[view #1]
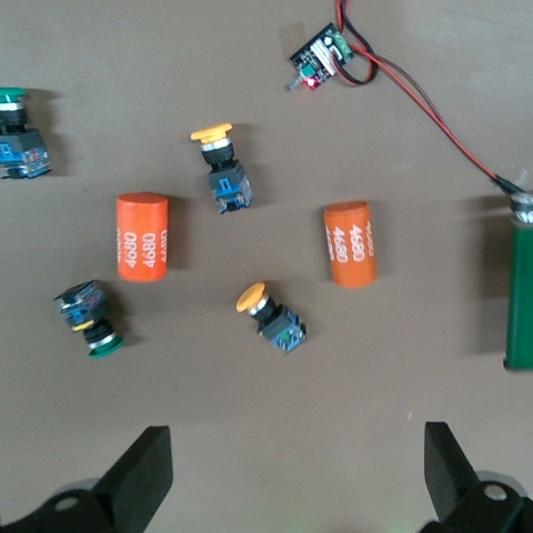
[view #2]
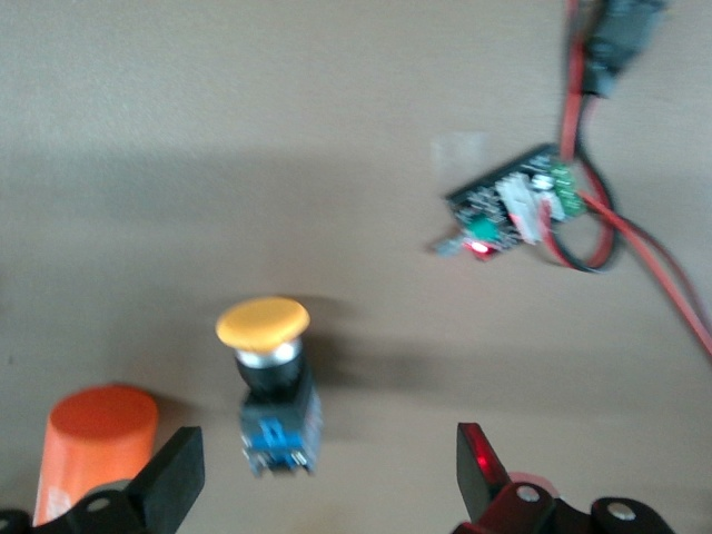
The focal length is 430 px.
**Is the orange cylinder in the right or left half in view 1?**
left

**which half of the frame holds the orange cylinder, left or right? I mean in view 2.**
left

